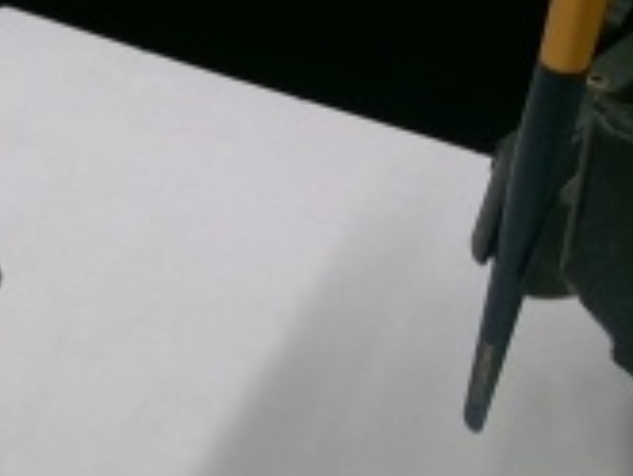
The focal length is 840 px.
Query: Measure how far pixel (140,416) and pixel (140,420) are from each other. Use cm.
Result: 0.3 cm
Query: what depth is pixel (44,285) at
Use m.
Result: 0.364 m
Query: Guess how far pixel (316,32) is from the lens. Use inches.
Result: 44.2 in
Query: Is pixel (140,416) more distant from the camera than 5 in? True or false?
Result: true
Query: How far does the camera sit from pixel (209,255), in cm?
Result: 40.9 cm
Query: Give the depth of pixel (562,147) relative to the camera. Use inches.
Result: 5.5 in
